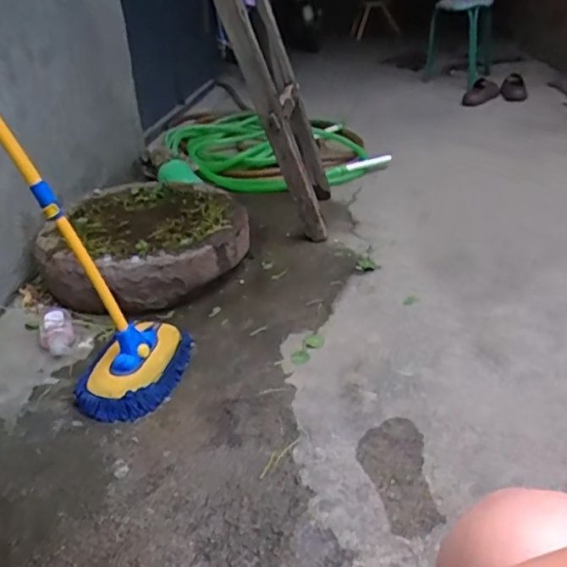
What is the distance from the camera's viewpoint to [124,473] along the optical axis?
97.5 centimetres

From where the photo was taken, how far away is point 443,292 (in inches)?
52.33

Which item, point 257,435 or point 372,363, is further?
point 372,363

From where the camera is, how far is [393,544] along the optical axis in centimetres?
83.6

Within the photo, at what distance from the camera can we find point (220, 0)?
1318mm

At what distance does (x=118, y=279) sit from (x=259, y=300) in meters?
0.330

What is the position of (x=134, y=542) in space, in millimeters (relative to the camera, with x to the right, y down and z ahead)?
(-224, 389, 877)

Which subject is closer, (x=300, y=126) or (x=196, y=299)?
(x=196, y=299)

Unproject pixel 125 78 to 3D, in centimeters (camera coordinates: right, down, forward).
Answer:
(-50.4, -65.5, 186.1)

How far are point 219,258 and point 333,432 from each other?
53.4 cm

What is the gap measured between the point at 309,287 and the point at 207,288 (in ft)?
0.832

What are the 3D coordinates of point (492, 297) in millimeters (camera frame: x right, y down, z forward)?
(463, 31, 1295)

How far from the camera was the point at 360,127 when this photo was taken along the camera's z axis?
2825 mm

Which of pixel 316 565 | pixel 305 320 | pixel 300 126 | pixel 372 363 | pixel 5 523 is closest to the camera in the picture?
pixel 316 565

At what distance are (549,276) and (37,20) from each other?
4.457 feet

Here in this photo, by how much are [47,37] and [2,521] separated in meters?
1.137

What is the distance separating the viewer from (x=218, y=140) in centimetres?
222.2

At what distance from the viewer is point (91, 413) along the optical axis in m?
1.079

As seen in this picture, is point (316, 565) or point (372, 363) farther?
point (372, 363)

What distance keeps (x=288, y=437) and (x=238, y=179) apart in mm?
1145

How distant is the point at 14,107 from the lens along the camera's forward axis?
4.472 ft

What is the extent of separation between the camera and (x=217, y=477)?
3.144 feet

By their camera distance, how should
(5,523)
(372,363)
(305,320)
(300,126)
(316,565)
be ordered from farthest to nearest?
(300,126) → (305,320) → (372,363) → (5,523) → (316,565)
